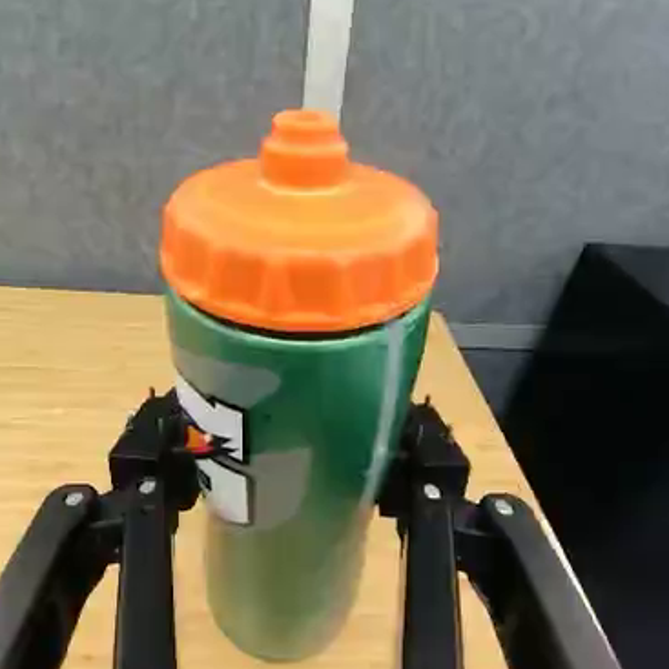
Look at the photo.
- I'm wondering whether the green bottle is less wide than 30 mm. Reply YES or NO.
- NO.
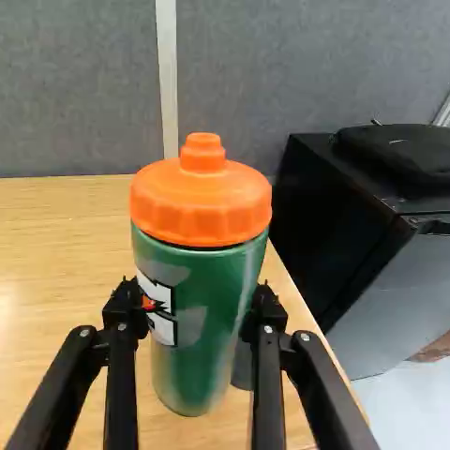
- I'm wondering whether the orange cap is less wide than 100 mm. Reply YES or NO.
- YES.
